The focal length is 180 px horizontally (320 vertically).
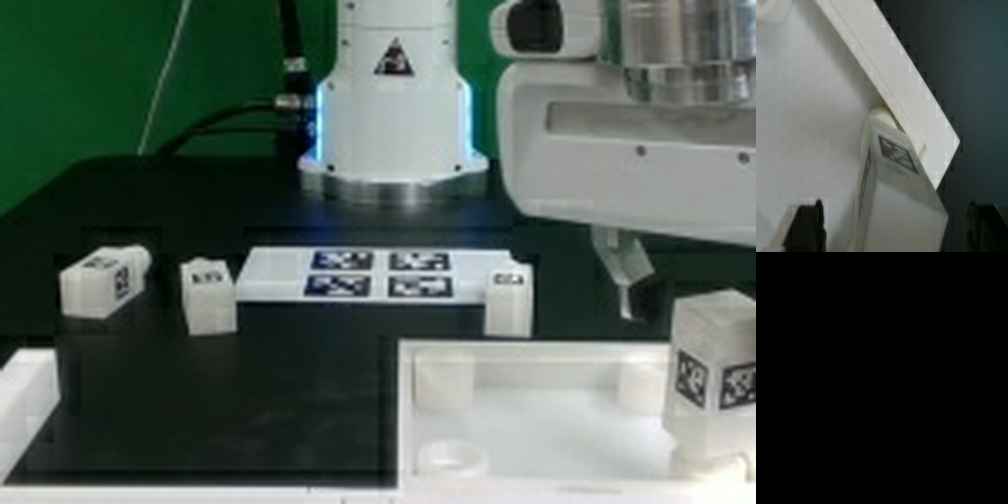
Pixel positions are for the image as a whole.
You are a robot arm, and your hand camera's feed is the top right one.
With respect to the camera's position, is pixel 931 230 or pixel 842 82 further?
pixel 842 82

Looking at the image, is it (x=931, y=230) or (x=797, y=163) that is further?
(x=797, y=163)

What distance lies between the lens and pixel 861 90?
16.1cm

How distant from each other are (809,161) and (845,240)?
0.184 feet

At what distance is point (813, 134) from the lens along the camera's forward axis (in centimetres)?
16.2

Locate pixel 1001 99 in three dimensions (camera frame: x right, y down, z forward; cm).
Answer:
(11.7, -1.4, 17.6)

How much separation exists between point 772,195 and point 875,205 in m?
0.139

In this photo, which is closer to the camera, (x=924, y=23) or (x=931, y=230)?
(x=931, y=230)

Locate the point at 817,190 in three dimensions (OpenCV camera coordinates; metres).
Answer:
(-0.063, 0.035, 0.168)

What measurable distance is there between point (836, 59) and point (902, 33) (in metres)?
0.060

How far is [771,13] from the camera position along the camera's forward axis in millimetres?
131

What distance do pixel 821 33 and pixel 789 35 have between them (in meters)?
0.027

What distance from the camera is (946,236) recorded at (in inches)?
7.42

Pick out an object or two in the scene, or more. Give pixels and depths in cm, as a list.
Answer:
- leg (893, 169): 8.2 cm

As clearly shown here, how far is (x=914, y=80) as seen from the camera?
0.454 feet

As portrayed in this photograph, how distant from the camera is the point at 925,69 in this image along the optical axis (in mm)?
166

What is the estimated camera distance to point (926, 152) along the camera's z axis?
147 millimetres

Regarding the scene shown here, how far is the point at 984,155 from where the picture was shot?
0.596 ft
